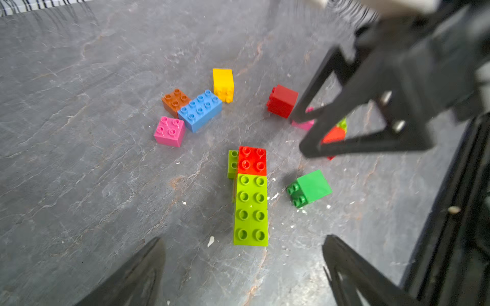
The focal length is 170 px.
1. Dragging both straight at the camera, does the yellow brick at (223, 84) reach it before the lime bar?
No
2. Which would a tape measure from the camera show a bigger reading for, the lime bar or the yellow brick at (223, 84)?
The yellow brick
